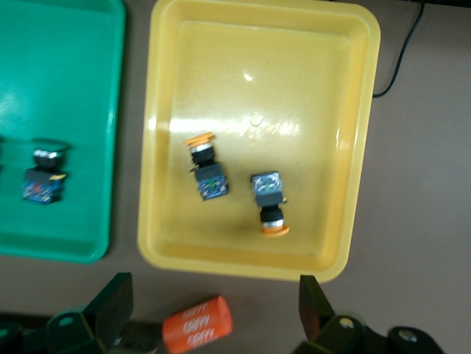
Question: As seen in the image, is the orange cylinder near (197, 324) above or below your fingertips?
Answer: below

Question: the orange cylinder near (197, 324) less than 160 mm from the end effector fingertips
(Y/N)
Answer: N

